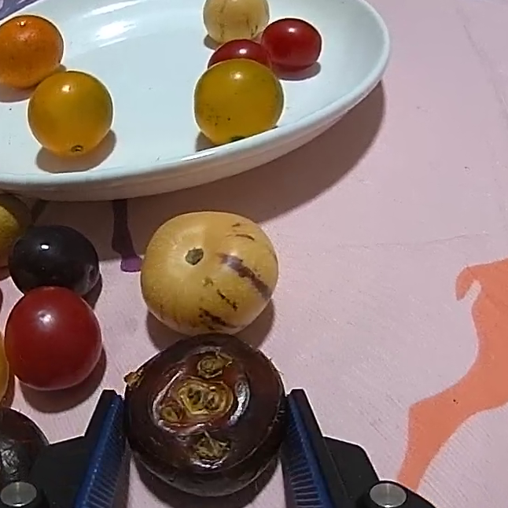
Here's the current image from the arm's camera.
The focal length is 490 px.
In a pixel editor, which arrow, left or right, would you hold to drag a marker placed on the dark fruit at (204, 403) over to the red tomato at (51, 325)?
left
In a horizontally flipped copy of this image, which side of the red tomato at (51, 325) would the pale fruit at (208, 268) be on, right or left?
left
